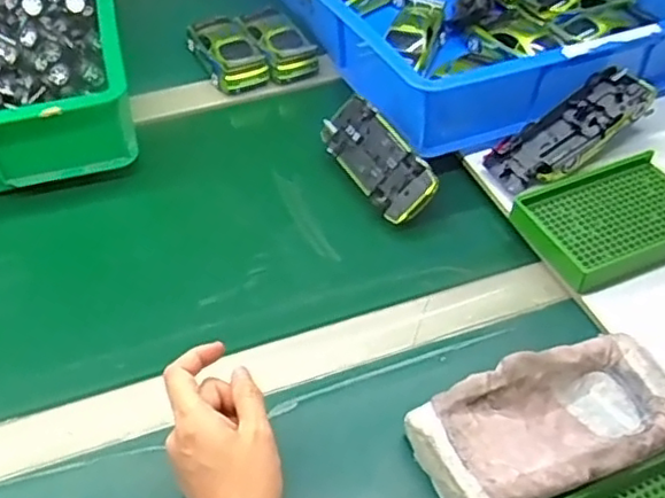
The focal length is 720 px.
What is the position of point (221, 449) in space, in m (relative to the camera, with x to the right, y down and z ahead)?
(-0.061, 0.110, 0.389)

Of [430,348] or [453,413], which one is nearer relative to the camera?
[453,413]

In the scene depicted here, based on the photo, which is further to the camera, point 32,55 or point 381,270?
point 32,55

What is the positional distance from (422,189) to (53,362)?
1.016 feet

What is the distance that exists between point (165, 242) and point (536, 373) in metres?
0.311

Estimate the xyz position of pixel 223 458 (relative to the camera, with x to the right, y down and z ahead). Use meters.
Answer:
(-0.060, 0.114, 0.387)

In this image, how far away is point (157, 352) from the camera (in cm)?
51.1

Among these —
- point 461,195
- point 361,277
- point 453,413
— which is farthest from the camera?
point 461,195

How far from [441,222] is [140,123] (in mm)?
312

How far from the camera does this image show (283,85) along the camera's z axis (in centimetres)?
74.0

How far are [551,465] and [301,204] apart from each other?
0.308 meters

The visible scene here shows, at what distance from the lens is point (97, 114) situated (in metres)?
0.604

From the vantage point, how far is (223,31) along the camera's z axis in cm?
76.3

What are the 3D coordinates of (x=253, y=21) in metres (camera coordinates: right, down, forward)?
(-0.085, -0.243, 0.779)

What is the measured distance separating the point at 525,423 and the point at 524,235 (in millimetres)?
176

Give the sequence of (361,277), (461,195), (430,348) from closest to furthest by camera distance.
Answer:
(430,348)
(361,277)
(461,195)

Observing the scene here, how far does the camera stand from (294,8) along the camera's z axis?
2.692 feet

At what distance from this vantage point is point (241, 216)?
24.57 inches

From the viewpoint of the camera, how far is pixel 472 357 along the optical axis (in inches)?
19.98

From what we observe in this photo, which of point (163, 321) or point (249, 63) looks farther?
point (249, 63)

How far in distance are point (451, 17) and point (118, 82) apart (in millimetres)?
363

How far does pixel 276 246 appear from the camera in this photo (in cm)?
58.6

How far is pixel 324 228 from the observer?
1.956 ft
